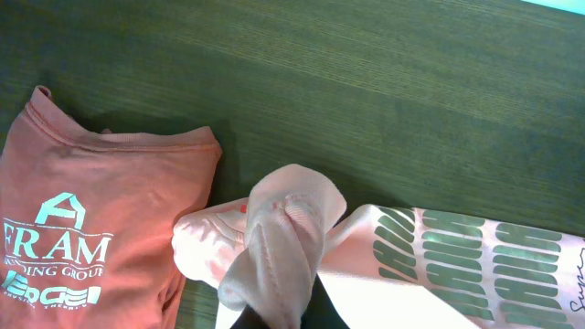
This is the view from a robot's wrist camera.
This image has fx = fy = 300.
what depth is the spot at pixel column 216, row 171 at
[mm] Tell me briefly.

Around 308mm.

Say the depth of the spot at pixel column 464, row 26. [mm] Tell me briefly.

Depth: 331mm.

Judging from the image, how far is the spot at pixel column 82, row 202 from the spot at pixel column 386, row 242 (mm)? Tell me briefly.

Around 278mm.

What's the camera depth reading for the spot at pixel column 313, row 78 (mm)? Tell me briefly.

The spot at pixel column 313, row 78 sits about 322mm away.

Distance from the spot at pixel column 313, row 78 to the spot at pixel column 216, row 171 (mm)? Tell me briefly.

144mm or so.

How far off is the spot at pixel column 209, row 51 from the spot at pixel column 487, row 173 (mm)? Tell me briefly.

I get 325mm.

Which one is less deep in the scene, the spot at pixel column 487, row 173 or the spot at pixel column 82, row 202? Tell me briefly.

The spot at pixel column 82, row 202 is nearer the lens.

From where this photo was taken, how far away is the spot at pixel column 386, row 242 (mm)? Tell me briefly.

It's roughly 285mm from the lens.

